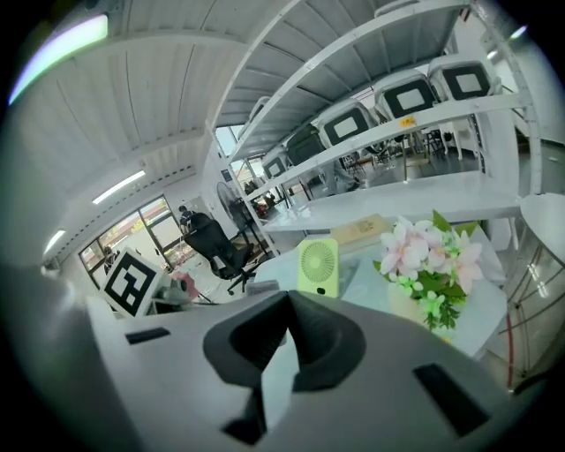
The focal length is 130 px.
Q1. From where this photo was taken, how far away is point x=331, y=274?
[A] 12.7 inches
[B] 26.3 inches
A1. [A] 12.7 inches

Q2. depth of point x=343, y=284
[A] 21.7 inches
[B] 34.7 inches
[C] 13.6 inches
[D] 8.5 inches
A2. [C] 13.6 inches

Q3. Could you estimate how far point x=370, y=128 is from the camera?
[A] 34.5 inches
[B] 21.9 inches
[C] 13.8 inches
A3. [B] 21.9 inches

